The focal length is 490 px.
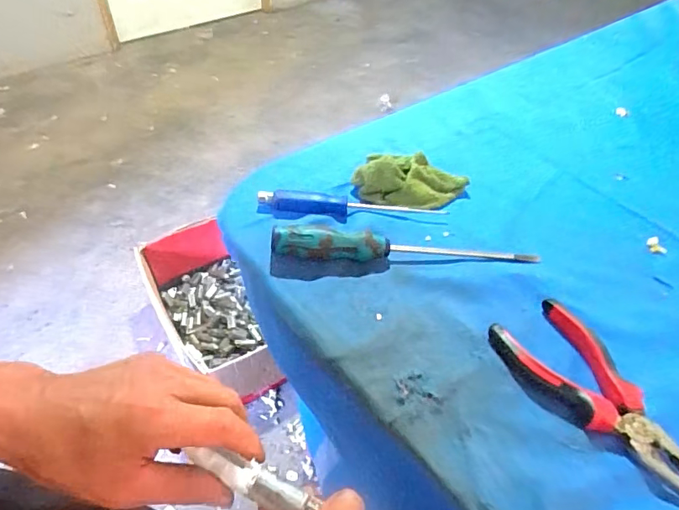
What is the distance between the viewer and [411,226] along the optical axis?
19.35 inches

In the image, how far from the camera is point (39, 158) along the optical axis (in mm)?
1567

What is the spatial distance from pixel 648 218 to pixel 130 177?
1403 millimetres

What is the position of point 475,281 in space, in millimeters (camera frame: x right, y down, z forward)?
(122, 24, 441)

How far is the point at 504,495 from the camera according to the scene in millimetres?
320

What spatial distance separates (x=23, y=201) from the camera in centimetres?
140.6

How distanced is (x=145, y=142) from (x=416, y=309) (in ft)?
5.00

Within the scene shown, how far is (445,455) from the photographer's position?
0.34m

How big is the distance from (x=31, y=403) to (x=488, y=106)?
0.60 m

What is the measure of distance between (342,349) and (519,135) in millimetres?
393

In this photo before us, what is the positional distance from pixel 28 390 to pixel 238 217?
251 millimetres

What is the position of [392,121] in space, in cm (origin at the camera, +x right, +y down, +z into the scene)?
(6.9, -17.4, 63.5)

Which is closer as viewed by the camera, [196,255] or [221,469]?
[221,469]

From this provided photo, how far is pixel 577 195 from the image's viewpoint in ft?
1.78

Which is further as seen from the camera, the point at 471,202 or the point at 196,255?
the point at 196,255

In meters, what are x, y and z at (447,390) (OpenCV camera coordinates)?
(0.081, 0.101, 0.366)

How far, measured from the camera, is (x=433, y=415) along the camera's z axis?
35.2cm

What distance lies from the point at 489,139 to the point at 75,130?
1.53 meters

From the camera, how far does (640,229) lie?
0.50m

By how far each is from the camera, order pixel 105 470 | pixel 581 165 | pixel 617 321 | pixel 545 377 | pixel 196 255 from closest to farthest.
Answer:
pixel 105 470, pixel 545 377, pixel 617 321, pixel 581 165, pixel 196 255

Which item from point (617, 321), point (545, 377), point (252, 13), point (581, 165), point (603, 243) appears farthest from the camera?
point (252, 13)

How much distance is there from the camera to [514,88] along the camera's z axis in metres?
0.69
